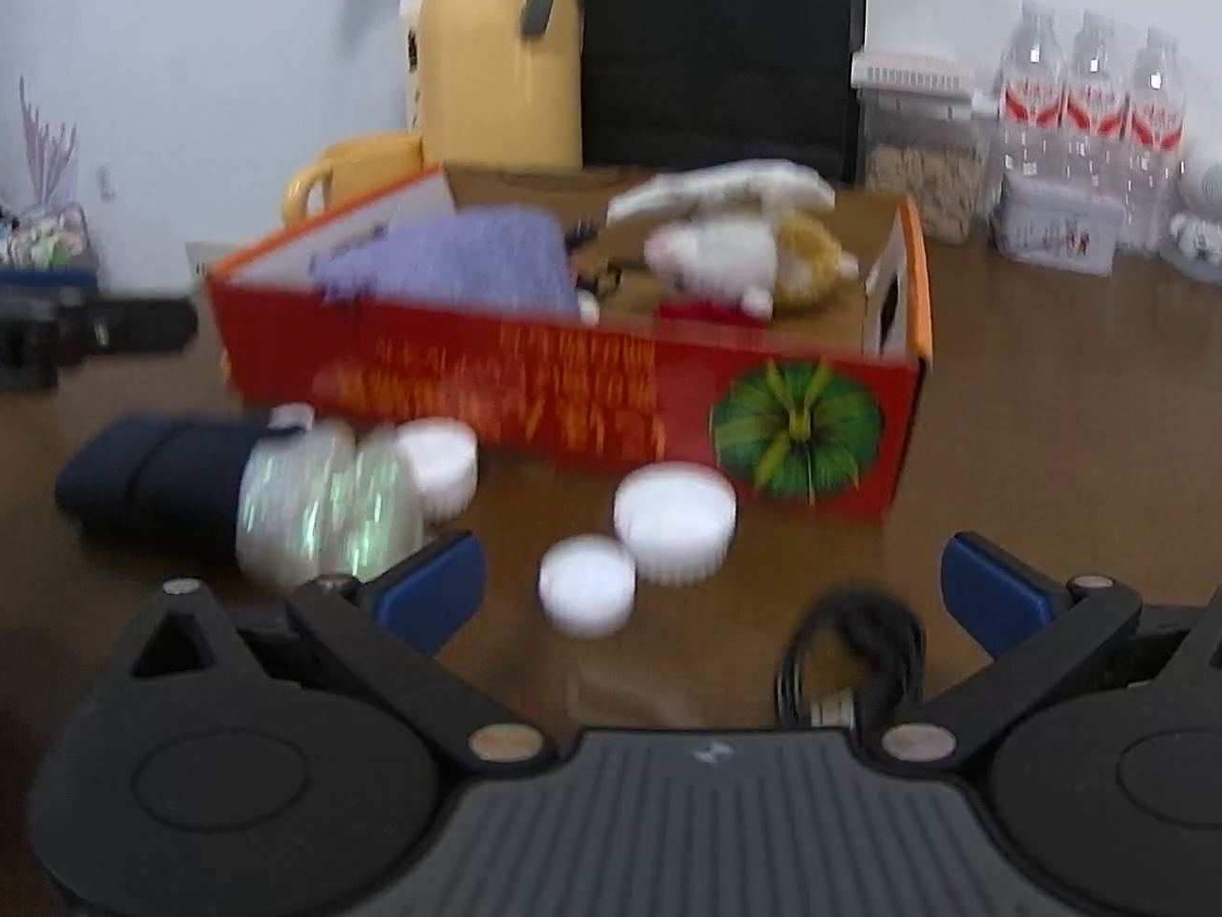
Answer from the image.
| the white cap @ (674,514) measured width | 39 mm |
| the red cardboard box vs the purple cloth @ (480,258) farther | the purple cloth |
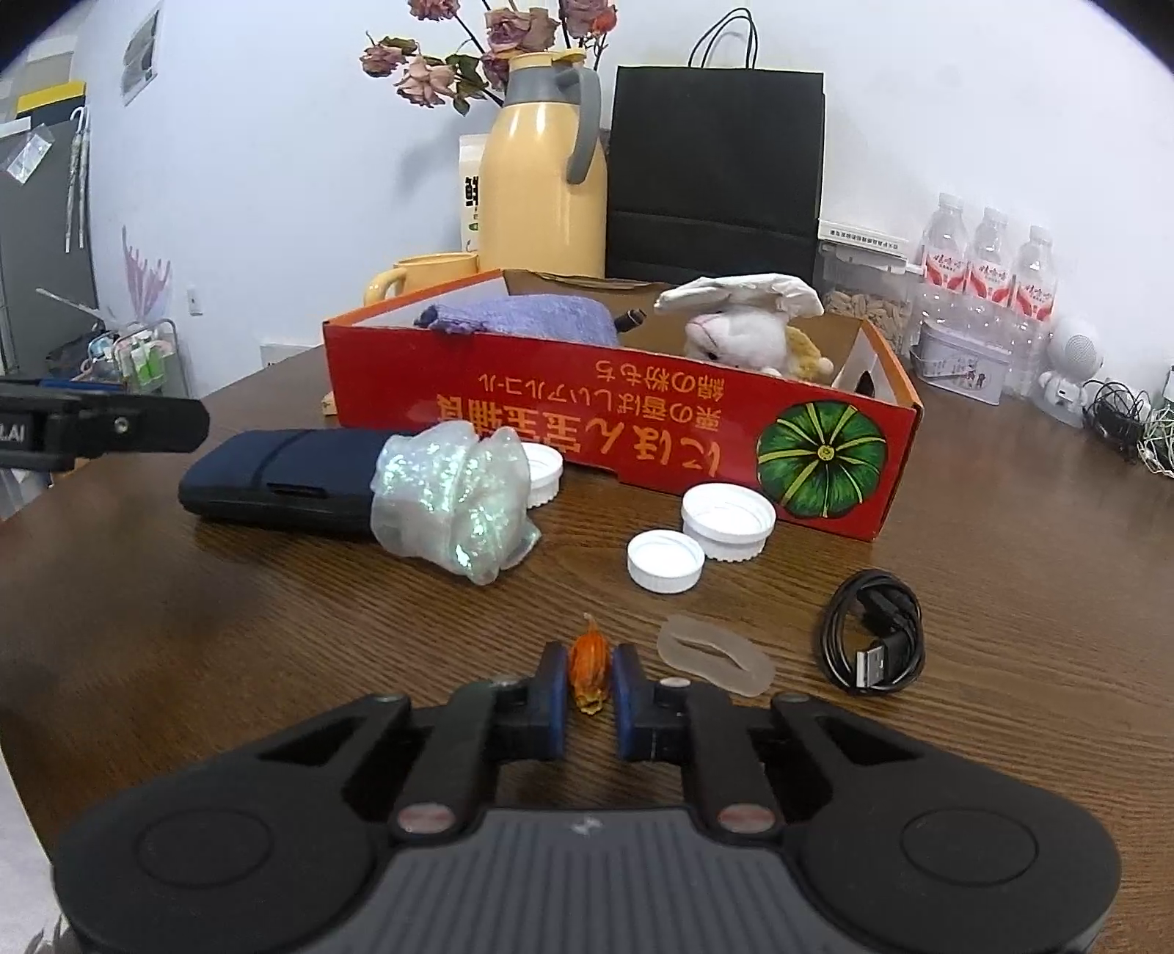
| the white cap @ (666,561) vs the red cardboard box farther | the red cardboard box |
